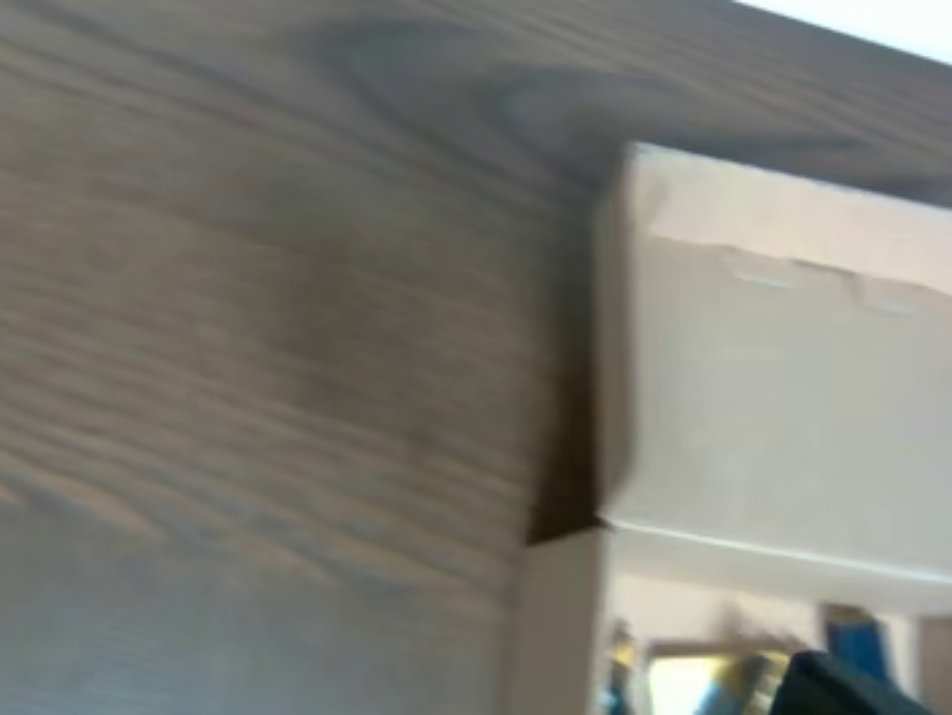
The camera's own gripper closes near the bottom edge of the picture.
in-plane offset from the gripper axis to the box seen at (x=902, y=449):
right by 20.1 cm, down by 9.1 cm
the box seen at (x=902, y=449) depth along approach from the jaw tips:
20.9 cm
